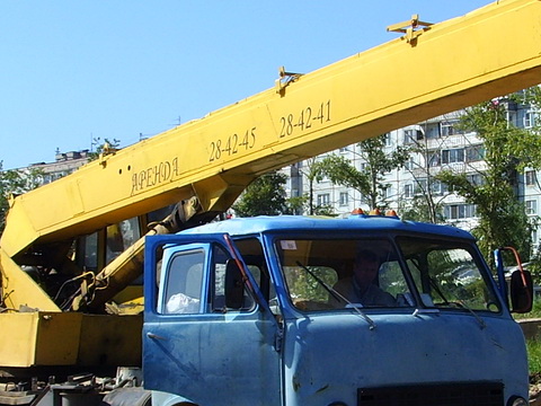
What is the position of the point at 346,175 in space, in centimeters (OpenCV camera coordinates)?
(285, -103, 4335)

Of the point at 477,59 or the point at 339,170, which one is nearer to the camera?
the point at 477,59

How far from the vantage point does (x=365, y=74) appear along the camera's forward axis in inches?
350

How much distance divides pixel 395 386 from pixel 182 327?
169 cm

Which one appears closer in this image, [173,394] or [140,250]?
[173,394]

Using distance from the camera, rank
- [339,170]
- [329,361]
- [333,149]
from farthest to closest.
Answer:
[339,170] > [333,149] > [329,361]

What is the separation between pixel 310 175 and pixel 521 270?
89.2 feet

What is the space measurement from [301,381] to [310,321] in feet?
1.39

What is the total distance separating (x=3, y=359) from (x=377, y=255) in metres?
4.19

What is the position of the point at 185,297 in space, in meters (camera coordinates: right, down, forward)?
(-0.62, 0.69, 8.46)

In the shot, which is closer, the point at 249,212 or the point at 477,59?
the point at 477,59

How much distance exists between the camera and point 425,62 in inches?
333

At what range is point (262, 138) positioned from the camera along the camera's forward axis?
9628mm

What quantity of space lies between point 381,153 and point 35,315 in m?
34.1

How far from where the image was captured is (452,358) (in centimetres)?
780

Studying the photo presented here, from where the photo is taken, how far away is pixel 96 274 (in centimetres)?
1087

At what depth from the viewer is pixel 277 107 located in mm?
9529

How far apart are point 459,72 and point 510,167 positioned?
37.5 metres

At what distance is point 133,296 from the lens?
11.0 metres

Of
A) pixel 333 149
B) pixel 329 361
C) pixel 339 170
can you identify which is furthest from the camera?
pixel 339 170

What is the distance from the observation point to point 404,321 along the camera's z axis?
7757 mm

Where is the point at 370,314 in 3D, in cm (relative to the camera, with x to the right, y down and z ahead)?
(68, 76, 783)

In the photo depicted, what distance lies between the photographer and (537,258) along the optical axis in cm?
4784
